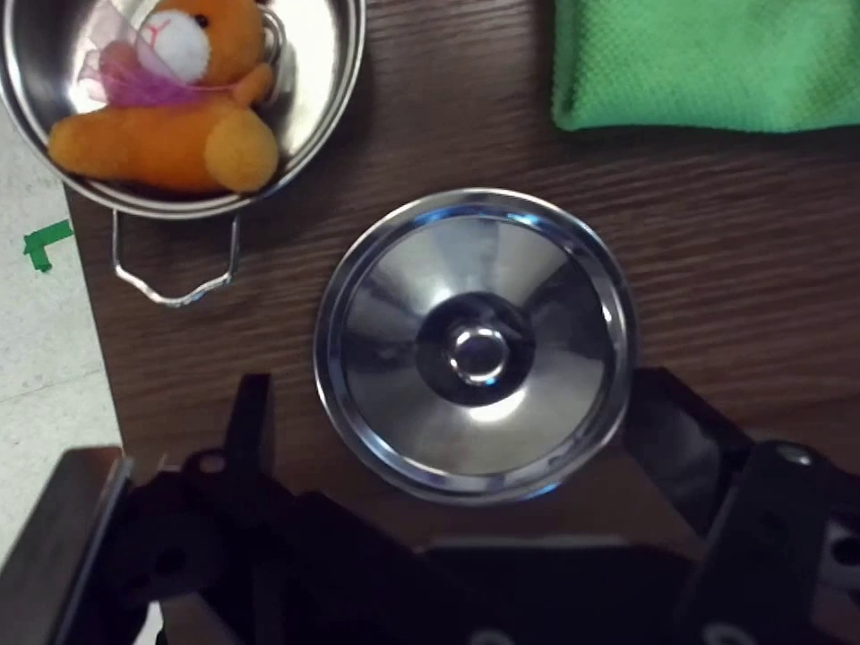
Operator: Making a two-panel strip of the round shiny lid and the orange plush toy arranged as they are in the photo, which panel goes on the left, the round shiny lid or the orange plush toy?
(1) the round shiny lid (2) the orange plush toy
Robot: (2) the orange plush toy
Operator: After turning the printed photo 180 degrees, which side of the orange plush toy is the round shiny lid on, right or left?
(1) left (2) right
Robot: (1) left
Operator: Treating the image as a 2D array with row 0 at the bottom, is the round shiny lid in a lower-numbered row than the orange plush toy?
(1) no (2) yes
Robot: (2) yes
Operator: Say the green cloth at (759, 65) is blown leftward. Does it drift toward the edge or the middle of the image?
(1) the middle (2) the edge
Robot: (1) the middle
